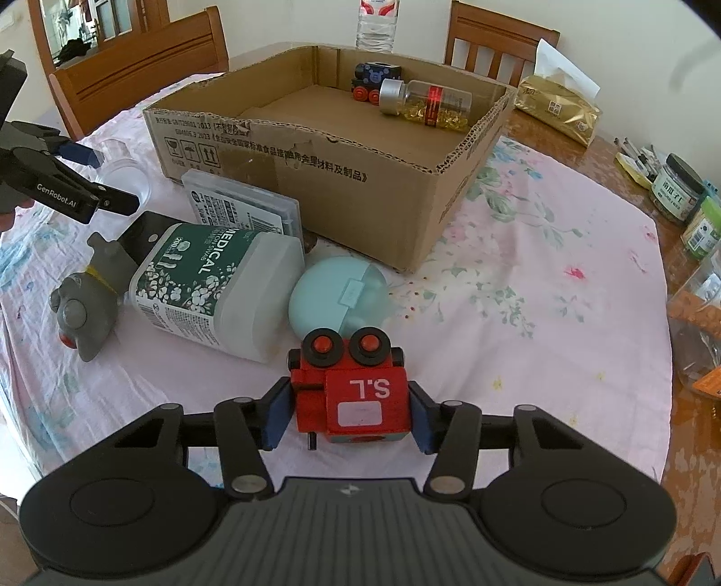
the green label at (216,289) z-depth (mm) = 148
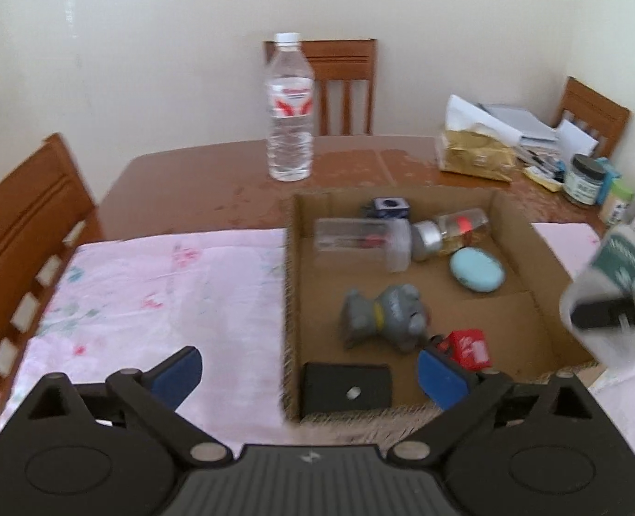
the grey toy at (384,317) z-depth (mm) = 260
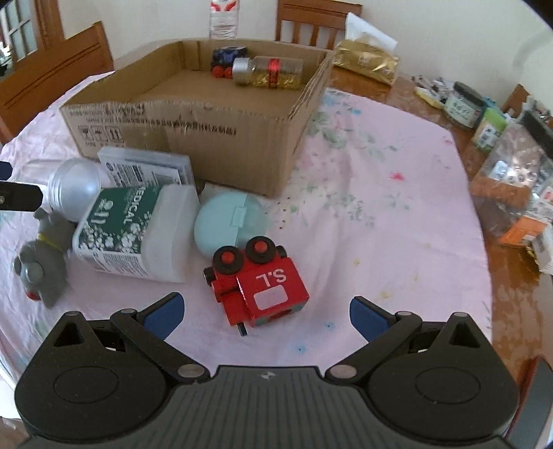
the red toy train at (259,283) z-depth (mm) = 147
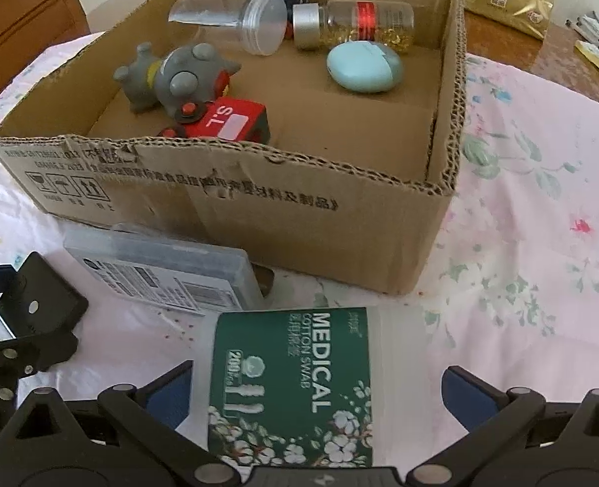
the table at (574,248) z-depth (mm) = 180
